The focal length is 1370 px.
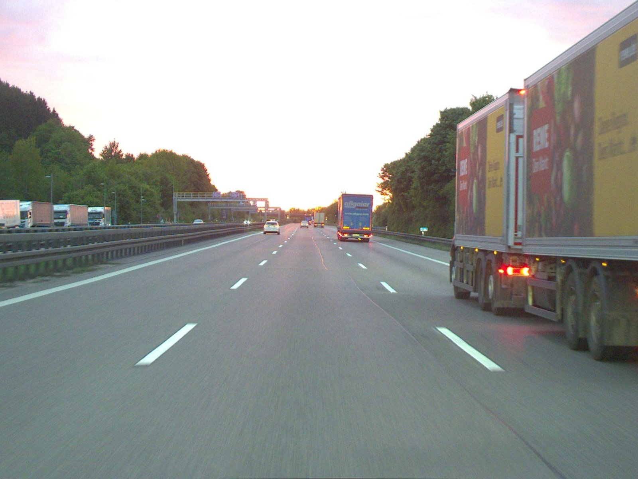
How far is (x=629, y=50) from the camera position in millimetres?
14156

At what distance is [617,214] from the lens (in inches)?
578

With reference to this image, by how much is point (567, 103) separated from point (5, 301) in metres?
12.8

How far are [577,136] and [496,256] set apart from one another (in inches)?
321

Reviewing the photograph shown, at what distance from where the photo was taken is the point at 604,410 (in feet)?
39.2

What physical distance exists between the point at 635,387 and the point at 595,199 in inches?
110

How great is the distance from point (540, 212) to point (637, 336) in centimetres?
676

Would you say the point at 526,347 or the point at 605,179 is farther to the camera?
the point at 526,347

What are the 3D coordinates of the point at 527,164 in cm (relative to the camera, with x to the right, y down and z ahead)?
(319, -114, 2086)

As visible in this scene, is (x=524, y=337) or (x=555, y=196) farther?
(x=524, y=337)

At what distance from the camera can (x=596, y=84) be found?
16.0 metres

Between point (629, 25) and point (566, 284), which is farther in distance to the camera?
point (566, 284)

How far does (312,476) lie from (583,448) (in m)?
2.19

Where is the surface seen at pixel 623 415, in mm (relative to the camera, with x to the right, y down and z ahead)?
(2593, 1486, 11602)

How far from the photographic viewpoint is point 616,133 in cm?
1488

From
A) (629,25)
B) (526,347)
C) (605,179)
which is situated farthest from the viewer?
(526,347)

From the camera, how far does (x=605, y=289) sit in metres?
15.5

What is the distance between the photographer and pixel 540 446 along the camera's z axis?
9750mm

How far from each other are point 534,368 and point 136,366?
14.7 ft

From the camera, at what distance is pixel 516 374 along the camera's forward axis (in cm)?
1481

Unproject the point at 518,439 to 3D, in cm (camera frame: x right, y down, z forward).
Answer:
(150, 149, 1024)

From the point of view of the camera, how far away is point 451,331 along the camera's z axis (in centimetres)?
2099

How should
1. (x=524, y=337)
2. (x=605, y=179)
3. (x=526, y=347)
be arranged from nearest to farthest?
(x=605, y=179)
(x=526, y=347)
(x=524, y=337)
